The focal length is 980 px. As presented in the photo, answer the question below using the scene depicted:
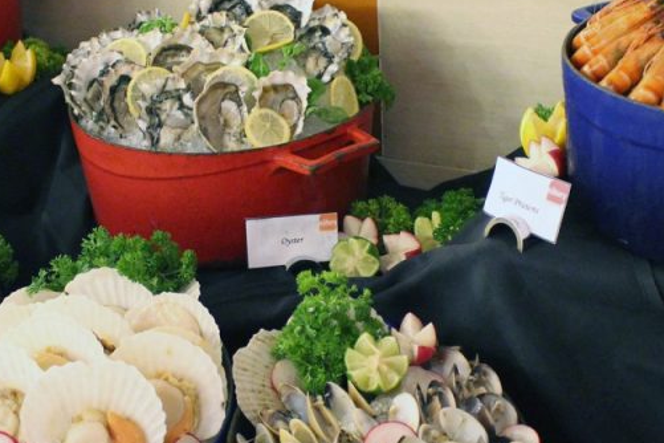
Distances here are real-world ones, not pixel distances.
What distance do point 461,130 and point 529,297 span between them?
21.6 inches

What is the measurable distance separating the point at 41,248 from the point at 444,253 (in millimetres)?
752

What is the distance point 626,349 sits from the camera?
109 cm

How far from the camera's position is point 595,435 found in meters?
1.15

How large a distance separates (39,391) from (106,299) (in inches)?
9.5

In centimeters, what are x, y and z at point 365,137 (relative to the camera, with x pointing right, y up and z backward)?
(5, 12, -137)

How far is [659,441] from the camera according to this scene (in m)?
1.12

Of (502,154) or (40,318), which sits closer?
(40,318)

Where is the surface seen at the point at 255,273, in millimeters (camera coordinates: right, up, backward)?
(-110, -75, -1406)

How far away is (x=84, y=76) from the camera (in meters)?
1.41

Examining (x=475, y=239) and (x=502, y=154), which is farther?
(x=502, y=154)

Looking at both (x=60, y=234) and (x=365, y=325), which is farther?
(x=60, y=234)

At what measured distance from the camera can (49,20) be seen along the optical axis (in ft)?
6.38

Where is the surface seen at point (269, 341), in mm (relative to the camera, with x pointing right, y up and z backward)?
(-74, -142, -1163)

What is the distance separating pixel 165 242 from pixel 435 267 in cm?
37

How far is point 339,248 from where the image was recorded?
4.33ft

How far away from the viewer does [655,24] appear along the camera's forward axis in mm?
1067

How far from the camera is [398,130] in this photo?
1691mm

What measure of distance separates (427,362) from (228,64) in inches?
19.5

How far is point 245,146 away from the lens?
1.32m

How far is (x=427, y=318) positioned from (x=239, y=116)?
1.22 feet
